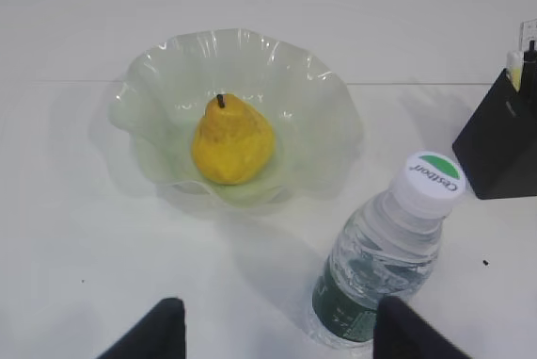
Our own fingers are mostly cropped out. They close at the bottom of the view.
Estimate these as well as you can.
how far left or right do the fingers have to go to be in line with the pen holder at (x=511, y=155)
Roughly is fine. Reply in plain English.
Answer: I'd say 21 cm to the right.
What is the projected distance from the fingertips to the pen holder along the approach direction? Roughly is fine. Reply in plain English.
Answer: Estimated 30 cm.
